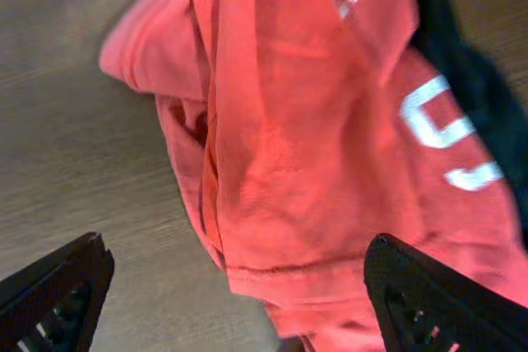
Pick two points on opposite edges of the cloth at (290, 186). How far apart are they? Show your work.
True size ≈ 14.1 cm
Opposite edges: (197, 234), (455, 102)
Apparent size = √((455 − 197)² + (234 − 102)²) = 290 px
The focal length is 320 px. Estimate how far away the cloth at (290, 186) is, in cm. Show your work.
Distance from the camera = focal length × true size / apparent size = 320 × 14.1 / 290 = 15.6 cm
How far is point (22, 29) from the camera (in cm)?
18.8
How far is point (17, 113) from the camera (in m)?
0.185
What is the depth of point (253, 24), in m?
0.149
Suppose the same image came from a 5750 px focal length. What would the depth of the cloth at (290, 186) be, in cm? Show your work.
Distance from the camera = focal length × true size / apparent size = 5750 × 14.1 / 290 = 279.6 cm
